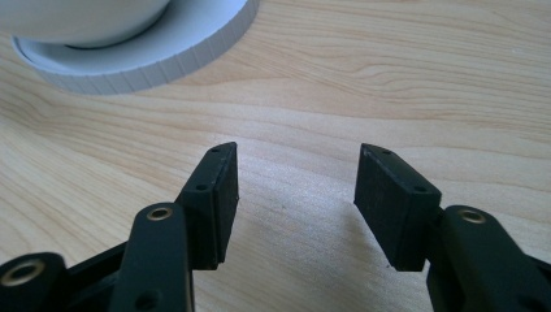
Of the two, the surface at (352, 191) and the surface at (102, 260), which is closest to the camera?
The surface at (102, 260).
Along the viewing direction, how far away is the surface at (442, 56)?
About 15.9 cm.
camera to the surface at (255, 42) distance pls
About 17.9 cm.
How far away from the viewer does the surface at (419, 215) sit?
About 7.1 cm.
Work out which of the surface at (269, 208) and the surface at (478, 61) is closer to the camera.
The surface at (269, 208).
